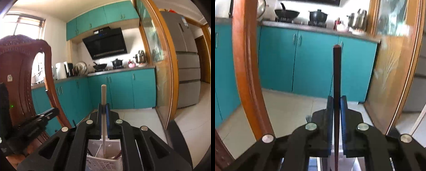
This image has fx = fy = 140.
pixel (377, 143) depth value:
0.06m
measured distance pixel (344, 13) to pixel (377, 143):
1.92m
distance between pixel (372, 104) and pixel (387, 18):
0.92m
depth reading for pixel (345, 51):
1.36m
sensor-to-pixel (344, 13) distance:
1.68m
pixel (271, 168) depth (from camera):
0.06m
